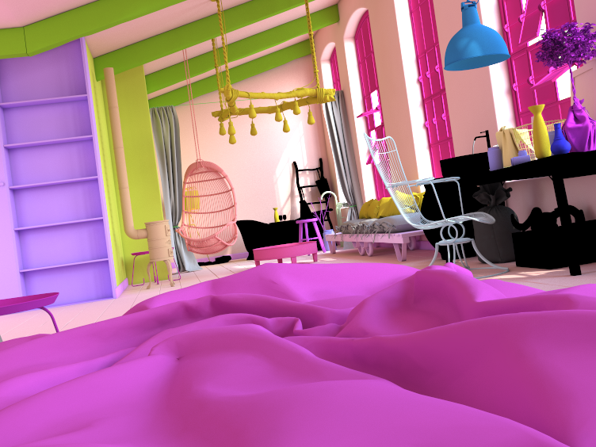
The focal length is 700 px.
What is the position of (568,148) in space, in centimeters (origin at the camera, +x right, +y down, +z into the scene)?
(185, -51, 487)

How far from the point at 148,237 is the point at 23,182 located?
1622mm

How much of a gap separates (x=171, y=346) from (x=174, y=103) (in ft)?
40.7

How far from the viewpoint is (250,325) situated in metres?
1.30

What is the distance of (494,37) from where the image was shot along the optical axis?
559 centimetres

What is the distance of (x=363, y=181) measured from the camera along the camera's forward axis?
11.8 meters

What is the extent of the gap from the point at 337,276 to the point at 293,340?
2.59 feet

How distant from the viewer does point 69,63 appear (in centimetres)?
808

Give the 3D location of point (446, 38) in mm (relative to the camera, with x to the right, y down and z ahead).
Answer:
(1639, -2044, 7773)

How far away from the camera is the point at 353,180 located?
11995 mm

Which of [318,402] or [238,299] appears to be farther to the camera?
[238,299]

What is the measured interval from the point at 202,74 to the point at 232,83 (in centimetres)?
79

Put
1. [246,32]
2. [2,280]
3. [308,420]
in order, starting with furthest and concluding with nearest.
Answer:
1. [246,32]
2. [2,280]
3. [308,420]

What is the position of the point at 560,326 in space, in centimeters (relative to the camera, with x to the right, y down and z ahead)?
(33, 13, 91)

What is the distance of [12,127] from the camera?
7949 millimetres

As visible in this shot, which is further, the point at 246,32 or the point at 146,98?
the point at 246,32

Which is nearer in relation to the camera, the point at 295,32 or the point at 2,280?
the point at 2,280

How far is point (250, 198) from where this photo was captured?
44.9 feet

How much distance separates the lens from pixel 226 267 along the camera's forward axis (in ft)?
36.9

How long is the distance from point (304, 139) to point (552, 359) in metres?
13.1

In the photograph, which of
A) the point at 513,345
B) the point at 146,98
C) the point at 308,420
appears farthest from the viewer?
the point at 146,98

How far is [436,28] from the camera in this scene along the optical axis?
854 centimetres

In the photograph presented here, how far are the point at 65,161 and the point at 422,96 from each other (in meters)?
4.58
